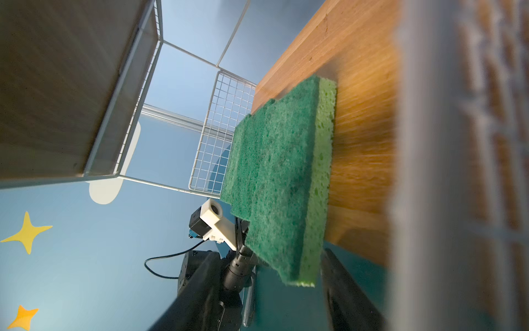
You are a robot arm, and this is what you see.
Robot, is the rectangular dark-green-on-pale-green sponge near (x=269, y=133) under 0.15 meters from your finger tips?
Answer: yes
